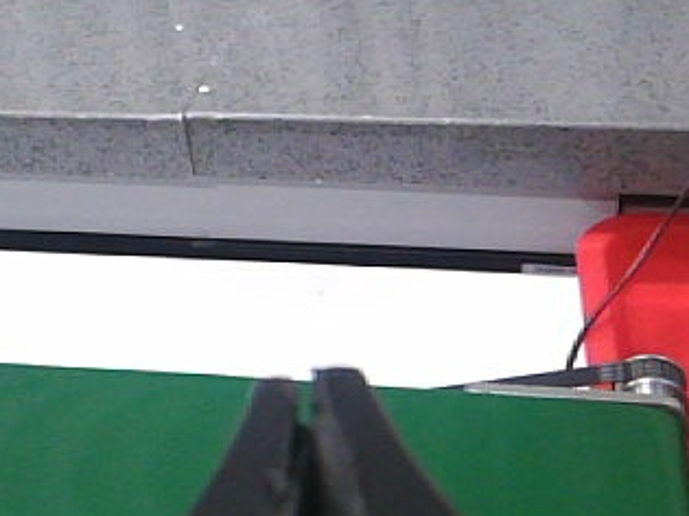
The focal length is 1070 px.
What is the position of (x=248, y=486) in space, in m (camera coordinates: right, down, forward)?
(-0.008, 0.019, 0.090)

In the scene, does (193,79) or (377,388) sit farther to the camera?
(193,79)

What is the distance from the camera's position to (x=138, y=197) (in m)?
0.592

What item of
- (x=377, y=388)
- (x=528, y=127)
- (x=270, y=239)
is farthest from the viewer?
(x=270, y=239)

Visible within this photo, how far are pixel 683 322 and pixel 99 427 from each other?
28.9 cm

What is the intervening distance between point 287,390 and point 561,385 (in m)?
0.312

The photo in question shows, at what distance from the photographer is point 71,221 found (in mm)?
614

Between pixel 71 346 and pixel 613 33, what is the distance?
0.334m

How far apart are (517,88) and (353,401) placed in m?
0.455

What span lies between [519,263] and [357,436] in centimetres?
49.4

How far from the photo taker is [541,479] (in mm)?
373

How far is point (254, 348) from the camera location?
0.542 m

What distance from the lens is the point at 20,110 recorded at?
1.836ft

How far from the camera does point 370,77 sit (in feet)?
1.850

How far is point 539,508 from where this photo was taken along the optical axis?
1.193 ft

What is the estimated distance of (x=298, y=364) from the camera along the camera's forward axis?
1.743 feet

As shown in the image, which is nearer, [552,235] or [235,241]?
[552,235]

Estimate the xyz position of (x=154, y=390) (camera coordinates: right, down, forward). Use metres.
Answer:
(-0.073, 0.051, 0.418)

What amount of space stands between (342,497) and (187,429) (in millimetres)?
319

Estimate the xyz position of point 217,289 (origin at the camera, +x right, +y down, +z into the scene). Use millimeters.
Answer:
(-69, 17, 583)

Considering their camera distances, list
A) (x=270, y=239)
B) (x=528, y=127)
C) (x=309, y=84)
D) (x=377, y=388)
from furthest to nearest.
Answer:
(x=270, y=239) > (x=309, y=84) > (x=528, y=127) > (x=377, y=388)

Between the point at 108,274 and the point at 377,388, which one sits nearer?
the point at 377,388

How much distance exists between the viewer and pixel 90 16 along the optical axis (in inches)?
25.75
